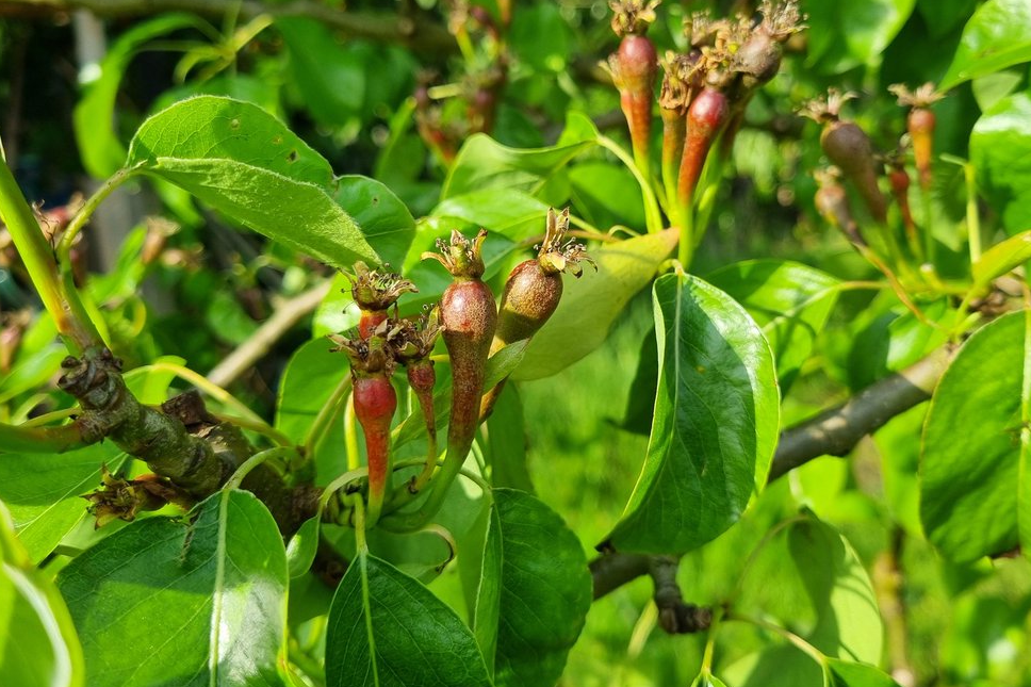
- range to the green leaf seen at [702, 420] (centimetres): 25.1
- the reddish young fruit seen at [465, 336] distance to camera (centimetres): 22.0
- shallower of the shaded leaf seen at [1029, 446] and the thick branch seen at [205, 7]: shaded leaf
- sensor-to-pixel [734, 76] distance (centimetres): 26.4
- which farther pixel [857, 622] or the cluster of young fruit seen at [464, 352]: pixel [857, 622]
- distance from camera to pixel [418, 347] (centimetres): 22.1
